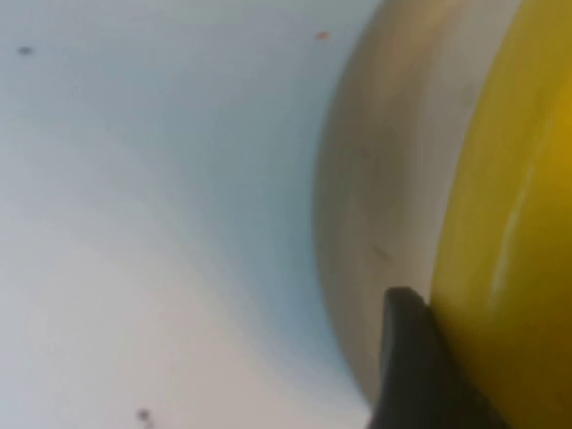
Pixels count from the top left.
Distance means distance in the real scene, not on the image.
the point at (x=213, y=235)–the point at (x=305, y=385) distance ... 5.9 cm
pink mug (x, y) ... No pink mug visible
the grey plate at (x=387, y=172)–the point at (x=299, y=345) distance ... 6.4 cm
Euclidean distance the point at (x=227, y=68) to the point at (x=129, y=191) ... 5.4 cm
